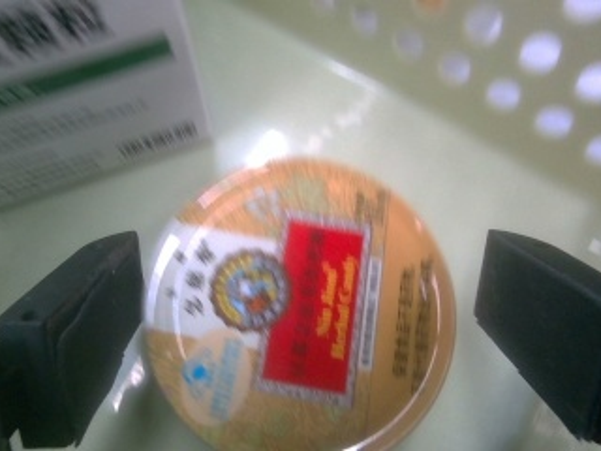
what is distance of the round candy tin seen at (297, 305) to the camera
roughly 97 millimetres
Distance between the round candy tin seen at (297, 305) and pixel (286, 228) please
roughly 19 millimetres
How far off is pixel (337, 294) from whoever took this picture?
roughly 98 millimetres
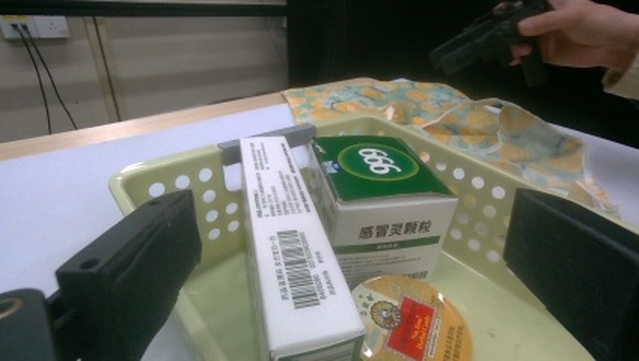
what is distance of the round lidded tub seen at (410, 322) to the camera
roughly 181 millimetres
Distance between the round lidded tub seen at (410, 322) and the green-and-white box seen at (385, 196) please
roughly 72 millimetres
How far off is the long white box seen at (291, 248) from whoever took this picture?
roughly 123 millimetres
